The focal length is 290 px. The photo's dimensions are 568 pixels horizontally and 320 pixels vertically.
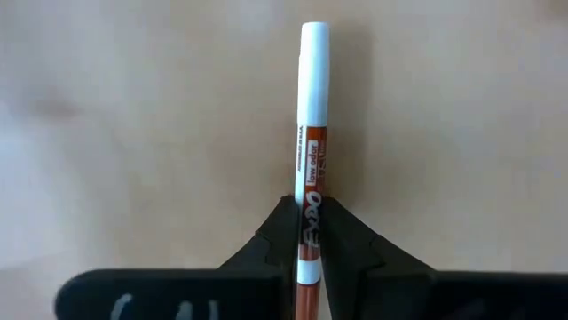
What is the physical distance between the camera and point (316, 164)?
0.309 ft

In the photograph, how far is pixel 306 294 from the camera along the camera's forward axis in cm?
10.1

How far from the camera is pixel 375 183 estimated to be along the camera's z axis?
0.103 m

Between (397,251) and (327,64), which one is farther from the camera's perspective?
(327,64)

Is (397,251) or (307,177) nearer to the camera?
(397,251)

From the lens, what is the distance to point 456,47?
92 millimetres

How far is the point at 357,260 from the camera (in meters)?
0.063

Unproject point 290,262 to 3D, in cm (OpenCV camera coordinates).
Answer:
(0.1, 2.2, 6.2)

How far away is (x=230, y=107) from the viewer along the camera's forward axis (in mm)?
96

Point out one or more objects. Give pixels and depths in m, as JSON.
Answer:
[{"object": "marker", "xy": [311, 169], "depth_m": 0.094}]

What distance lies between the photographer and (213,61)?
9.3cm

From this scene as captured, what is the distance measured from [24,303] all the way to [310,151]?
12.7cm

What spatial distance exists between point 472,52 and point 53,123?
5.58 inches

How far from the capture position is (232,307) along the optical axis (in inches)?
1.41

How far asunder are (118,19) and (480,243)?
0.489 ft

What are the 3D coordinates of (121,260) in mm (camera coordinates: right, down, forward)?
(-63, 37, 109)
